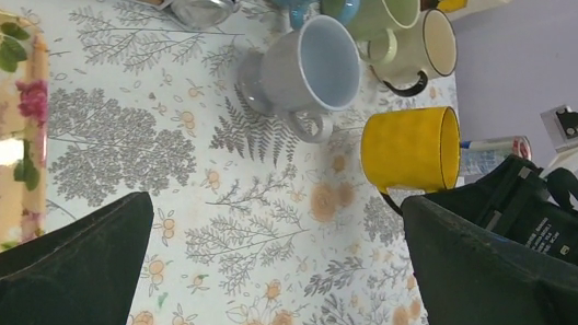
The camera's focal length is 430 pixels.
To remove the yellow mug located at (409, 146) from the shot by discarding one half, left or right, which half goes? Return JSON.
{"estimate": "right"}
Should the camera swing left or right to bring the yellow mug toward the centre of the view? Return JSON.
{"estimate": "right"}
